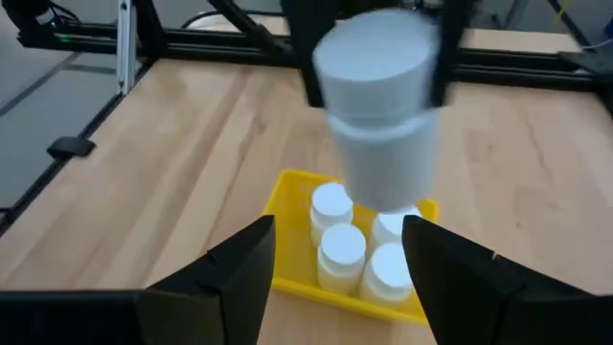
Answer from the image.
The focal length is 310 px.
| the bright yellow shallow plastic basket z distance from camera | 12 in |
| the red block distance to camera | Not in view |
